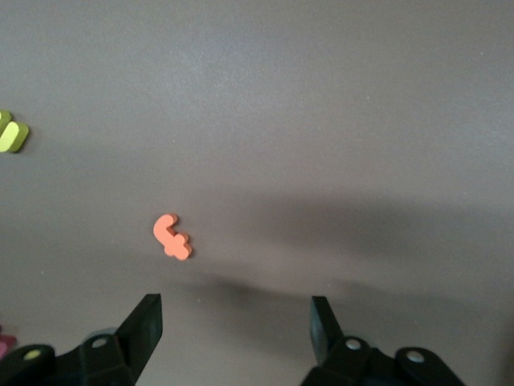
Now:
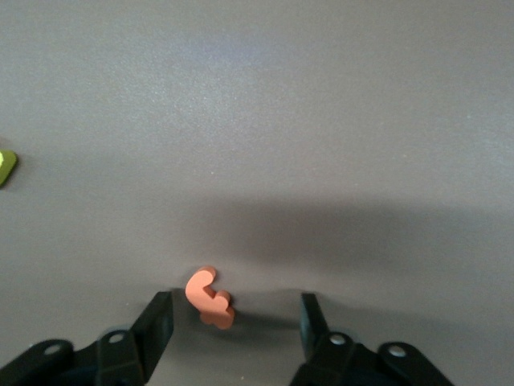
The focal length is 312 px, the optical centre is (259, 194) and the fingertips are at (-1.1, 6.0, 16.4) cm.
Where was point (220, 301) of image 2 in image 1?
[179, 238]
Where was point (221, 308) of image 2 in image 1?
[179, 243]
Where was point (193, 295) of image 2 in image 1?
[158, 233]
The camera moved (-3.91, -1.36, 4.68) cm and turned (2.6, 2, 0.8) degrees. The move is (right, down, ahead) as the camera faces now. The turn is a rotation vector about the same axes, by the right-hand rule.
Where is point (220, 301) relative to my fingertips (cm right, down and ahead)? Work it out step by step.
Same point in image 1: (179, 238)
Lens distortion: small
Corrected for the turn = (179, 238) rotated by (-2.6, -2, -0.8) degrees = (167, 254)
Disparity in x = 167 - 220 = -53 px
Pixels from centre = 167 - 259 = -92 px
Depth = (focal length × move right - pixels from centre × move ahead) / disparity = (312 × (-3.91) - (-92) × 4.68) / (-53) = (-1219.92 - (-430.56)) / (-53) = -789.36 / (-53) = 14.9 cm
Right of the camera = (x - centre x) × depth / focal length = (220 - 259) × 14.9 / 312 = -1.9 cm
Down from the camera = (y - centre y) × depth / focal length = (301 - 194) × 14.9 / 312 = 5.1 cm
From the fingertips = (right, down, depth) - fingertips = (-1.9, 5.1, 14.9) - (-1.1, 6.0, 16.4) = (-0.8, -0.9, -1.5) cm
Between the fingers? yes
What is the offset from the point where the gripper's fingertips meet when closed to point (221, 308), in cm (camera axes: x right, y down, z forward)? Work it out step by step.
Same point in image 1: (179, 243)
Lens distortion: small
Corrected for the turn = (179, 243) rotated by (-2.6, -2, -0.8) degrees = (167, 259)
Disparity in x = 167 - 221 = -54 px
Pixels from centre = 167 - 259 = -92 px
Depth = (focal length × move right - pixels from centre × move ahead) / disparity = (312 × (-3.91) - (-92) × 4.68) / (-54) = (-1219.92 - (-430.56)) / (-54) = -789.36 / (-54) = 14.6 cm
Right of the camera = (x - centre x) × depth / focal length = (221 - 259) × 14.6 / 312 = -1.8 cm
Down from the camera = (y - centre y) × depth / focal length = (308 - 194) × 14.6 / 312 = 5.3 cm
From the fingertips = (right, down, depth) - fingertips = (-1.8, 5.3, 14.6) - (-1.1, 6.0, 16.4) = (-0.7, -0.7, -1.8) cm
Between the fingers? yes
